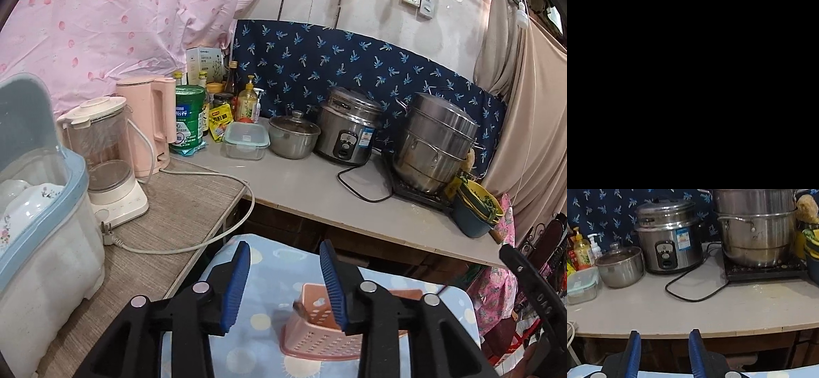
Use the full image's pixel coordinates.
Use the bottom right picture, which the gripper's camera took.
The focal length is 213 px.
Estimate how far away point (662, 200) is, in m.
0.777
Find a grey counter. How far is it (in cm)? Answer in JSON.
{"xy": [731, 309], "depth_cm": 55.4}
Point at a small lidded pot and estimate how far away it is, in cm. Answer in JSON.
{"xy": [620, 266], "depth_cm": 75.7}
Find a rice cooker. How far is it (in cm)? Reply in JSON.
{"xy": [668, 240], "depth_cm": 73.0}
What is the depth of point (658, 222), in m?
0.719
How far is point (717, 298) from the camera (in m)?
0.611
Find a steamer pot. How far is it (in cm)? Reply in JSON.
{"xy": [755, 216], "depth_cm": 53.5}
